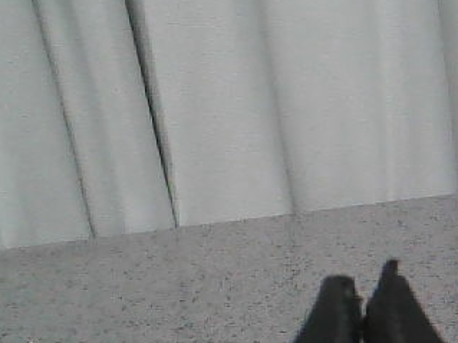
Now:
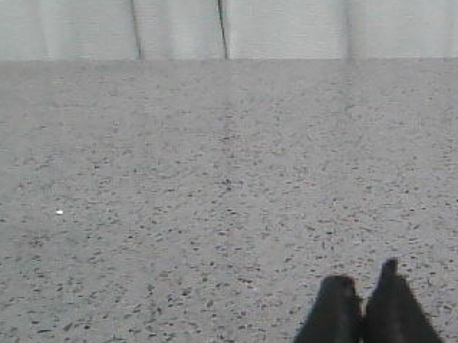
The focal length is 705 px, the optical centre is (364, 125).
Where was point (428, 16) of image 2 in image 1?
[363, 166]
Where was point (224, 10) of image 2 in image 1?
[171, 183]
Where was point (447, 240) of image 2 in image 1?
out of view
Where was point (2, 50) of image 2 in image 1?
out of view
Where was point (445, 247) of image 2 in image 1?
out of view
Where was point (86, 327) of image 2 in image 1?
out of view
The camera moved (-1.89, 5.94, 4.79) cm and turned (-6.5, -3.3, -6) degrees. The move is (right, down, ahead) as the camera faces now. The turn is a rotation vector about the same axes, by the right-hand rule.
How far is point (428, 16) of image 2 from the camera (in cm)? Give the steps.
Same point in image 1: (363, 166)
Lens distortion: small
Without the rotation = (363, 166) rotated by (6.5, 3.3, 6) degrees = (404, 88)
Disparity in y = 88 - 16 = 72 px
Pixels from centre = 88 - 125 = -37 px
Depth = (focal length * move down - pixels from centre * move ahead) / disparity = (705 * 5.94 - (-37) * 4.79) / 72 = (4187.7 - (-177.23)) / 72 = 4364.93 / 72 = 60.6 cm
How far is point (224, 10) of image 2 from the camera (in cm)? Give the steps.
Same point in image 1: (171, 183)
Lens distortion: small
Without the rotation = (171, 183) rotated by (6.5, 3.3, 6) degrees = (213, 85)
Disparity in y = 85 - 10 = 75 px
Pixels from centre = 85 - 125 = -40 px
Depth = (focal length * move down - pixels from centre * move ahead) / disparity = (705 * 5.94 - (-40) * 4.79) / 75 = (4187.7 - (-191.6)) / 75 = 4379.3 / 75 = 58.4 cm
